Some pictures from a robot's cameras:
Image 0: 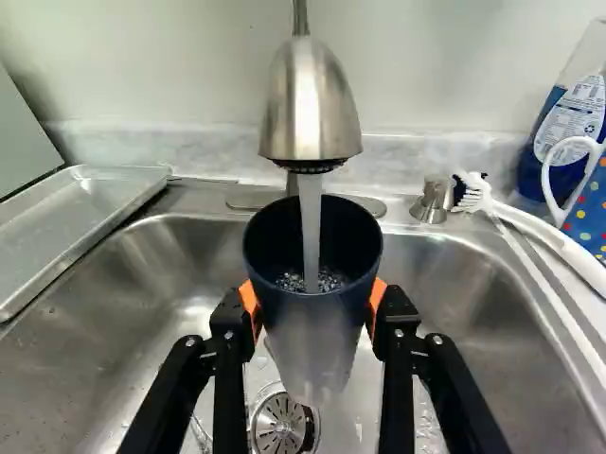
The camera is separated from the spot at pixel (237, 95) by 0.38m.
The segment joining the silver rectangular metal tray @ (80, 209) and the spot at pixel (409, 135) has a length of 0.59m.
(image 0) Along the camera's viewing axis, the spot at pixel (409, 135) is 0.36m out.
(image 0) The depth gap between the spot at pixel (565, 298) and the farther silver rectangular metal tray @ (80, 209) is 0.17m.
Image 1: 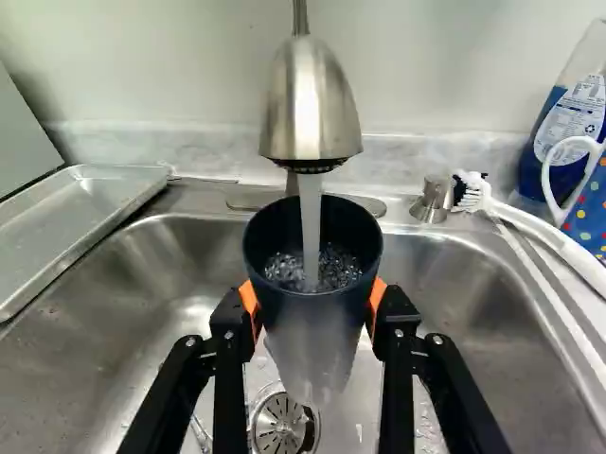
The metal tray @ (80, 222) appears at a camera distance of 0.38m.
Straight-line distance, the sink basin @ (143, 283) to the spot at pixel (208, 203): 0.16m.
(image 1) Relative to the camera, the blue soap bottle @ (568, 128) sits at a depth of 0.27m.
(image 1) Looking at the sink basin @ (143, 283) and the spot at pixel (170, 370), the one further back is the sink basin @ (143, 283).
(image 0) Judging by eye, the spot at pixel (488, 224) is 0.33m from the camera.
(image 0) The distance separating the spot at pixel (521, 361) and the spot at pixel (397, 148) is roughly 0.32m.
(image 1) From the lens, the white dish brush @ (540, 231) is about 0.29m away.
